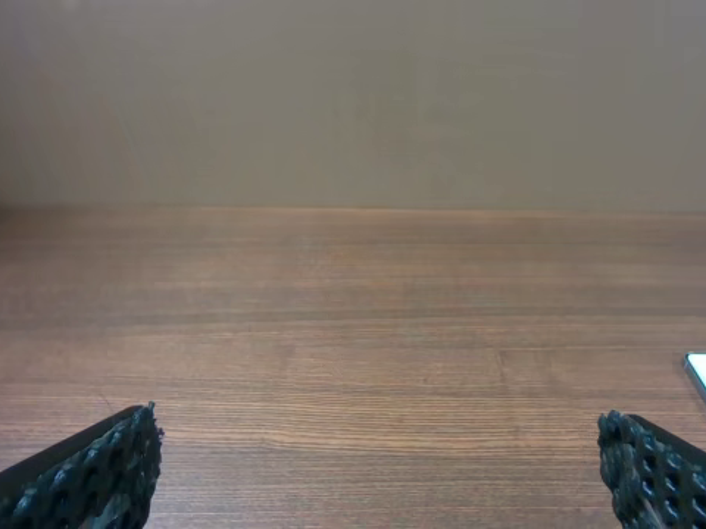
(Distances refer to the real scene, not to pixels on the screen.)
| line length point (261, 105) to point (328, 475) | 45 cm. |
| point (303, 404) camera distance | 34 cm. |
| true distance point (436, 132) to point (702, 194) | 36 cm. |
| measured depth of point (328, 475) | 29 cm. |
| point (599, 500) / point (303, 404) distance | 19 cm. |
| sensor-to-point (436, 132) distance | 58 cm. |
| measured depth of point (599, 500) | 26 cm. |
